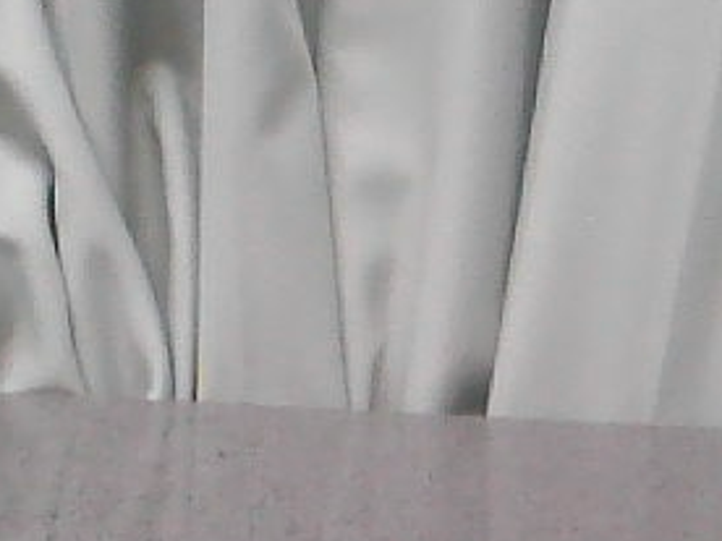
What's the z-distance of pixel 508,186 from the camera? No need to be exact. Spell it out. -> Sixty-four centimetres
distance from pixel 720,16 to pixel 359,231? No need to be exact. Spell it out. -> Twenty centimetres
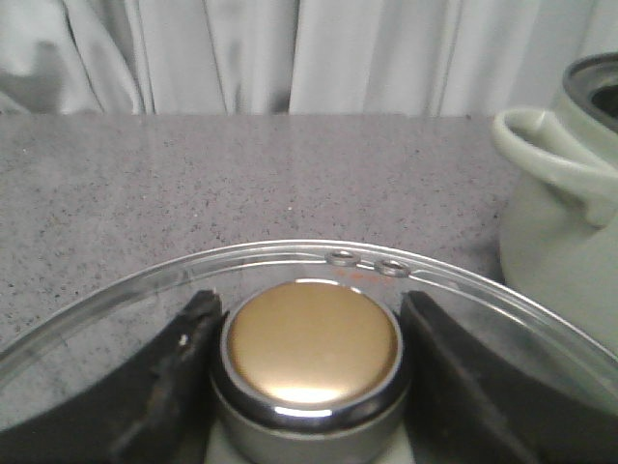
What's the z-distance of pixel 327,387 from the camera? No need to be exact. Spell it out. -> Eight centimetres
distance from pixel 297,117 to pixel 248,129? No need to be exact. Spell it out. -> Six centimetres
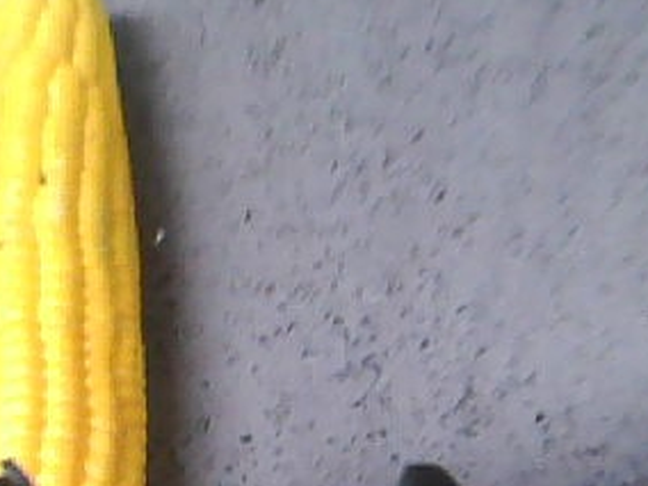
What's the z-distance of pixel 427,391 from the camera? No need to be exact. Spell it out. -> Twenty-six centimetres
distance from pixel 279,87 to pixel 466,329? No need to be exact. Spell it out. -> Eight centimetres
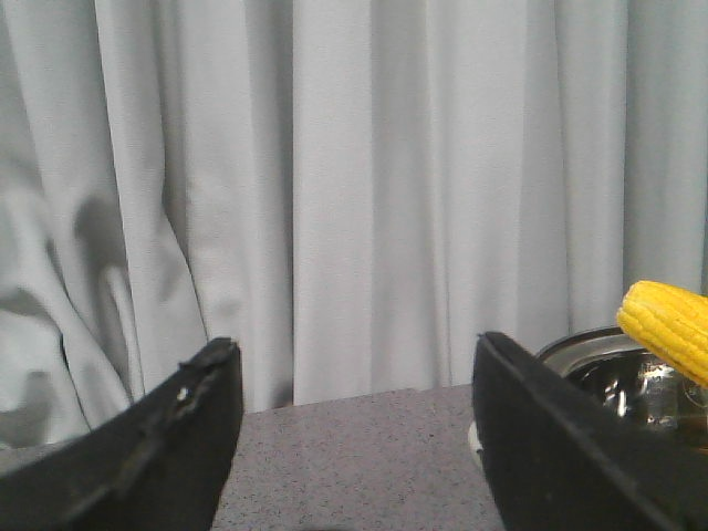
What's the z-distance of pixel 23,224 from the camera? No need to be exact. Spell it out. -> Fifty-seven centimetres
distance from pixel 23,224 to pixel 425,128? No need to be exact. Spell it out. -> Forty-three centimetres
